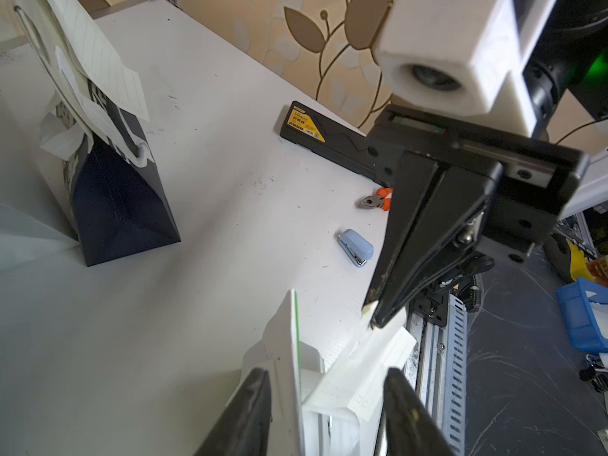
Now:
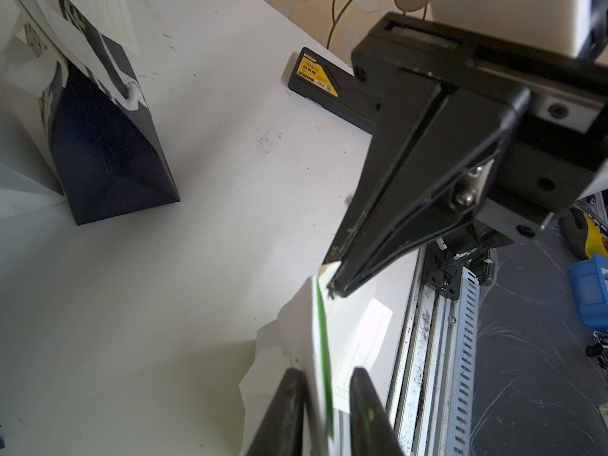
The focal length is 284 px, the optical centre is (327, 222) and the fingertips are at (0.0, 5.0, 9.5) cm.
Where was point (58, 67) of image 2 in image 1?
[85, 138]
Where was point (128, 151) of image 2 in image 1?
[137, 201]
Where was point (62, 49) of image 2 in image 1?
[89, 124]
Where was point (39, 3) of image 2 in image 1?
[74, 92]
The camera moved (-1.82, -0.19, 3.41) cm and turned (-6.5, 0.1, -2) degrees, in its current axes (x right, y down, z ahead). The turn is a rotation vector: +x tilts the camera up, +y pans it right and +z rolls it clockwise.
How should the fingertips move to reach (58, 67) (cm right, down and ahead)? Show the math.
In image 1: (85, 138)
Lens distortion: small, but non-square pixels can throw off triangulation
Depth ≈ 17.7 cm
Right of the camera ≈ -16.8 cm
Down from the camera ≈ -9.0 cm
Offset = (right, down, depth) - fingertips = (-16.8, -9.0, 17.7) - (0.0, 5.0, 9.5) = (-16.8, -14.0, 8.2) cm
Is that point where the fingertips would close? no
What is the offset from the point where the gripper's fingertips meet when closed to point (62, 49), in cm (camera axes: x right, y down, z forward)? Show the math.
In image 1: (89, 124)
Lens distortion: small, but non-square pixels can throw off triangulation
Depth ≈ 15.8 cm
Right of the camera ≈ -14.8 cm
Down from the camera ≈ -9.0 cm
Offset = (right, down, depth) - fingertips = (-14.8, -9.0, 15.8) - (0.0, 5.0, 9.5) = (-14.8, -14.0, 6.3) cm
Is that point where the fingertips would close? no
